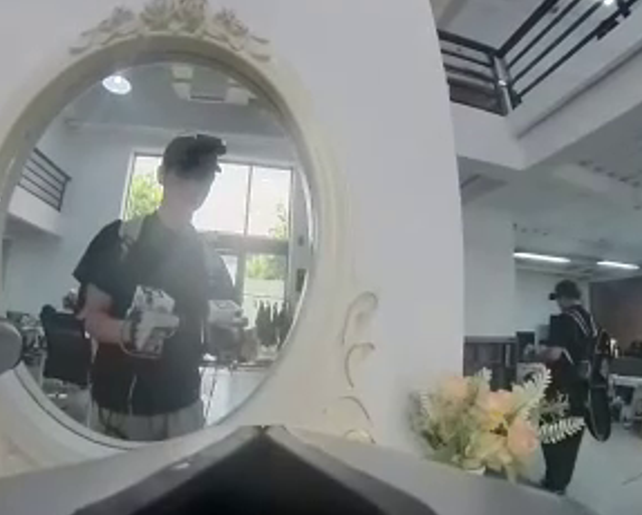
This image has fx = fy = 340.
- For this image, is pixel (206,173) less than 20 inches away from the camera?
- Yes
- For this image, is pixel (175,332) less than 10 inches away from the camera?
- No
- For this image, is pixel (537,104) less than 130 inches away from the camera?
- Yes
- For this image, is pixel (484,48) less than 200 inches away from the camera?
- Yes
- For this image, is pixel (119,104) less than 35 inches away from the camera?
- Yes
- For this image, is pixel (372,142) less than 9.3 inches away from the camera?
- No
